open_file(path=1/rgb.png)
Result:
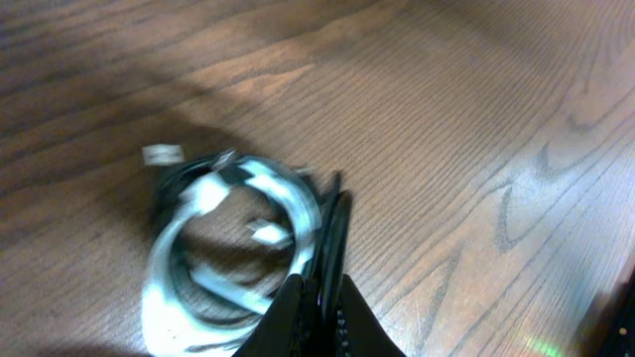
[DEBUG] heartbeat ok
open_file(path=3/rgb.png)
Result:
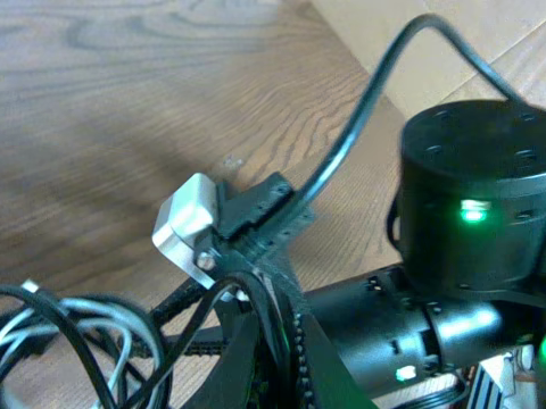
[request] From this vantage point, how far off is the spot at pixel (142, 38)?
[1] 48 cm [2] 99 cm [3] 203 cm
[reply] 1
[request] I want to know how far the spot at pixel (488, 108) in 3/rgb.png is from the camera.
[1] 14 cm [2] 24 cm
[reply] 1
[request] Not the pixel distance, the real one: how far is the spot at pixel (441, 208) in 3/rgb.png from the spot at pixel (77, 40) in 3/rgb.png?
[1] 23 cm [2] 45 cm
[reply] 2
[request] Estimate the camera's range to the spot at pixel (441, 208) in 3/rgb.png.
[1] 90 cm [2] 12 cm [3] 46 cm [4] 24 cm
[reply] 2
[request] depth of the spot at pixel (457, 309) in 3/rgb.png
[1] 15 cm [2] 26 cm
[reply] 1
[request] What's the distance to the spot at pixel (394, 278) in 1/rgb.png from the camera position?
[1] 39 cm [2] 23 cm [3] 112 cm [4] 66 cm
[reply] 2
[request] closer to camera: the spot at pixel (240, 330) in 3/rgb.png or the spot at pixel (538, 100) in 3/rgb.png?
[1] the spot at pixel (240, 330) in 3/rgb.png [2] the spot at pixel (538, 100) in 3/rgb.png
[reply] 1
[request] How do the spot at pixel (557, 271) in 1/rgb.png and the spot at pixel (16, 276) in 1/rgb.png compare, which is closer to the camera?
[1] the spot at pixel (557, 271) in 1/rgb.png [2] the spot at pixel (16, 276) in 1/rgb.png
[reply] 2
